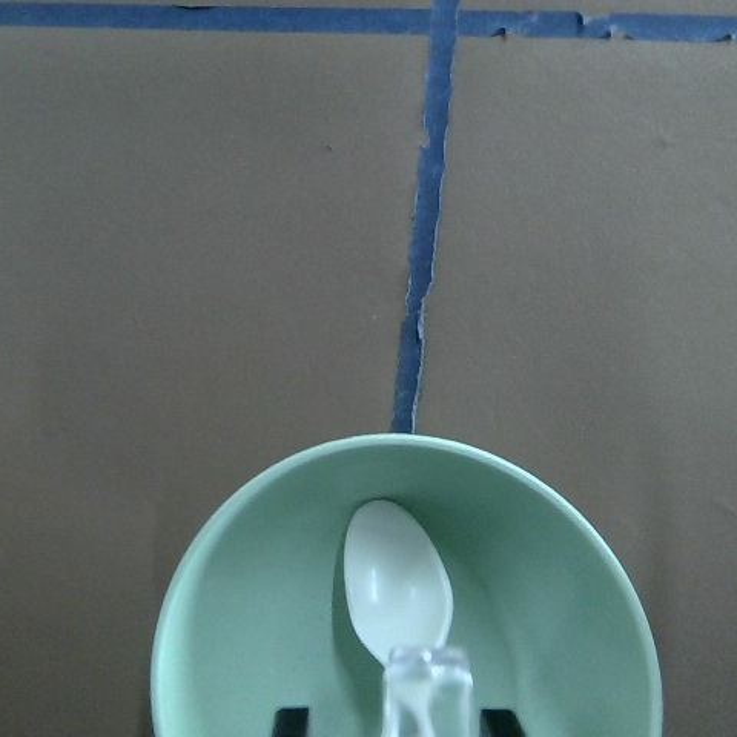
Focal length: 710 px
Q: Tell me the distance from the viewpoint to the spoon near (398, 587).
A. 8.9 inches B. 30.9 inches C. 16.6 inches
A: A.
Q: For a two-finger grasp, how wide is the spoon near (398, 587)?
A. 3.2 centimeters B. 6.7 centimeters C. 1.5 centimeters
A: A.
